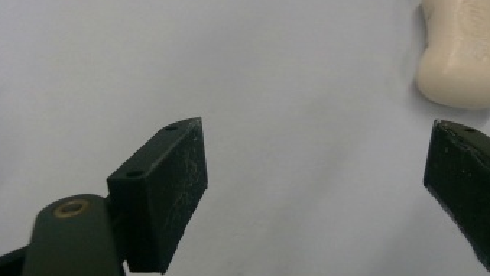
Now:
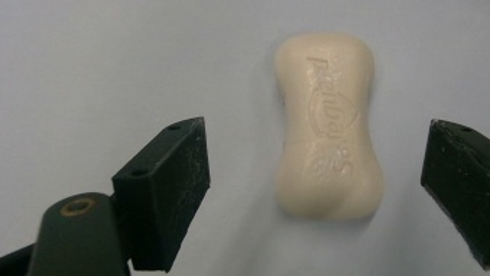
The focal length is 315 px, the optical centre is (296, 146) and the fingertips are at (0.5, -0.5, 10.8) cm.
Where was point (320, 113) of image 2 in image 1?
[467, 18]
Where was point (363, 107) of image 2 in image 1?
out of view
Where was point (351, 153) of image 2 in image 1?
out of view
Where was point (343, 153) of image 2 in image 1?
[483, 48]
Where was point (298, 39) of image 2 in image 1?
out of view
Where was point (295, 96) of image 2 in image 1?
[446, 5]
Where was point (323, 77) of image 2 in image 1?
out of view
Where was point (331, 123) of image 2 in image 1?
[475, 26]
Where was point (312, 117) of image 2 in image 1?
[460, 20]
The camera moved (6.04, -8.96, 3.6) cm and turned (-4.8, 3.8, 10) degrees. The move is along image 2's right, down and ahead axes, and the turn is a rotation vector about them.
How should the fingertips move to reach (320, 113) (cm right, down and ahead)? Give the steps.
Same point in image 1: (467, 18)
Lens distortion: small
Corrected for the turn = (467, 18) rotated by (4.8, -3.8, -10) degrees = (420, -36)
Shift in y = -36 - 113 = -149 px
Pixels from centre = -36 - 146 = -182 px
Depth = (focal length * move down - pixels from centre * move ahead) / shift = (315 * (-8.96) - (-182) * 3.6) / (-149) = (-2822.4 - (-655.2)) / (-149) = -2167.2 / (-149) = 14.5 cm
Right of the camera = (x - centre x) * depth / focal length = (320 - 296) * 14.5 / 315 = 1.1 cm
Down from the camera = (y - centre y) * depth / focal length = (113 - 146) * 14.5 / 315 = -1.5 cm
Offset = (right, down, depth) - fingertips = (1.1, -1.5, 14.5) - (0.5, -0.5, 10.8) = (0.6, -1.0, 3.7) cm
Between the fingers? no
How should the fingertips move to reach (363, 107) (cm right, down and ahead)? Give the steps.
Same point in image 1: out of view, so can't triangulate
Estimated depth ~ 14.7 cm
Right of the camera = (x - centre x) * depth / focal length = (363 - 296) * 14.7 / 315 = 3.1 cm
Down from the camera = (y - centre y) * depth / focal length = (107 - 146) * 14.7 / 315 = -1.8 cm
Offset = (right, down, depth) - fingertips = (3.1, -1.8, 14.7) - (0.5, -0.5, 10.8) = (2.6, -1.3, 3.9) cm
Between the fingers? no
